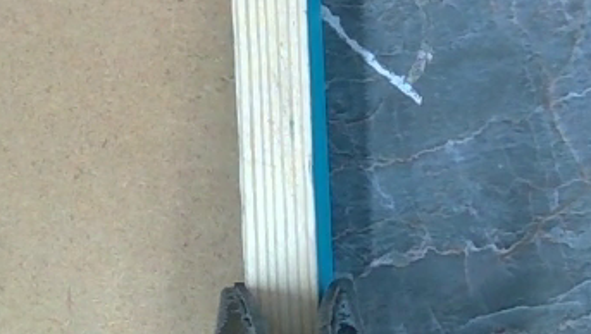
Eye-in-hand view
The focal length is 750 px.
<question>Checking: how far is pixel (x=149, y=179) from pixel (x=247, y=235)?
a) 3.3 centimetres
b) 1.9 centimetres
c) 1.1 centimetres
d) 0.7 centimetres</question>
<answer>a) 3.3 centimetres</answer>
<question>Checking: how far is pixel (x=400, y=314) from pixel (x=447, y=278) in centimetres?</question>
<answer>1.3 centimetres</answer>
<question>Checking: how far is pixel (x=266, y=178) from pixel (x=295, y=305)?
a) 2.8 centimetres
b) 6.0 centimetres</question>
<answer>a) 2.8 centimetres</answer>
<question>Pixel (x=266, y=178) — depth?
a) 7.3 centimetres
b) 29.8 centimetres
c) 60.1 centimetres
d) 14.7 centimetres</question>
<answer>d) 14.7 centimetres</answer>
